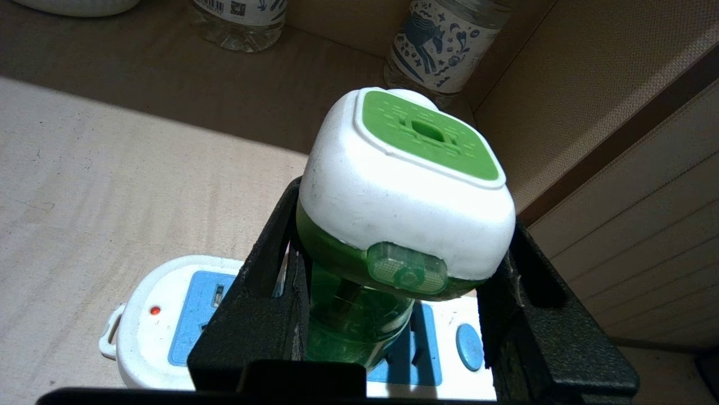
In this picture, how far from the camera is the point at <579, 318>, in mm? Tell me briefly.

The distance between the lens and the point at <579, 318> is 68 millimeters.

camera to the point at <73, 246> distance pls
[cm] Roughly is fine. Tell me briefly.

Looking through the camera, the point at <73, 246> is about 16 centimeters away.

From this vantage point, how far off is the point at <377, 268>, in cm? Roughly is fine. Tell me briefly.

The point at <377, 268> sits 7 centimeters from the camera.

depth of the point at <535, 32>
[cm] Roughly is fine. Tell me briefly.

The distance between the lens and the point at <535, 32> is 28 centimeters.

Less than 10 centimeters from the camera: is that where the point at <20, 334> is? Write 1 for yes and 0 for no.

0

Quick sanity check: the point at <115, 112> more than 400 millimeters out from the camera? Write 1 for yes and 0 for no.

0

